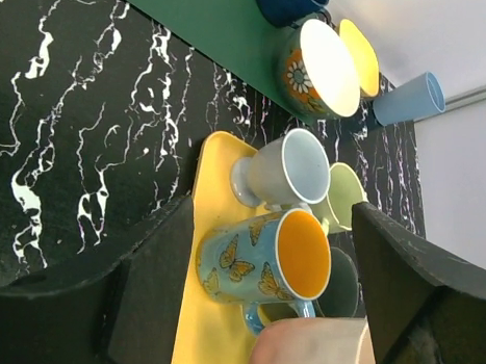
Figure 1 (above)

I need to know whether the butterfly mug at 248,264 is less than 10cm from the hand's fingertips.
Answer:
No.
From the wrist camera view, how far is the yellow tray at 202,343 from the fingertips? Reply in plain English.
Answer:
That's about 31.1cm.
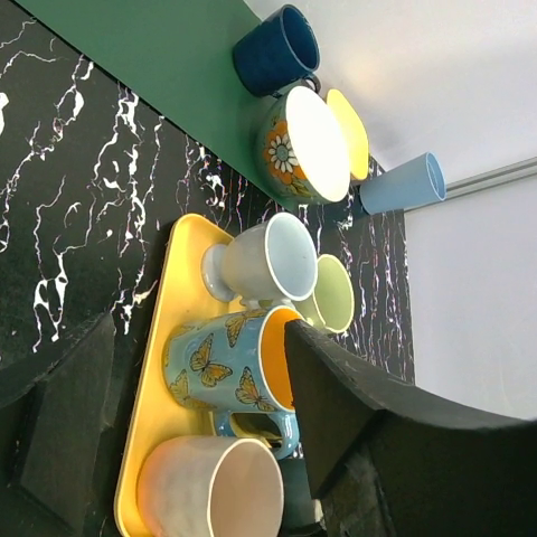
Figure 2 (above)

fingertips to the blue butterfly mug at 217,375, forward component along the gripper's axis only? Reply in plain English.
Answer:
Close to 8.1cm.
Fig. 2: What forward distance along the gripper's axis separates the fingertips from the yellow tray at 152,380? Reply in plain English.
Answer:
Around 9.6cm forward.
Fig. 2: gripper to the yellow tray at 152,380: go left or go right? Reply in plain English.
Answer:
Left.
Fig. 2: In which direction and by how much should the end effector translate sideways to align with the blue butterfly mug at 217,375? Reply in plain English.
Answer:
0.9cm to the right, more or less.
